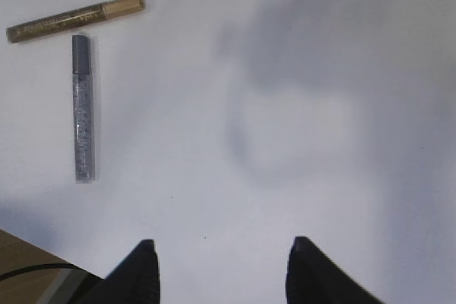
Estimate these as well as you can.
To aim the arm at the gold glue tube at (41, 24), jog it 15.3 centimetres to the left and 5.1 centimetres up.
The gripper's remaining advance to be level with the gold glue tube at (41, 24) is 26.1 centimetres.
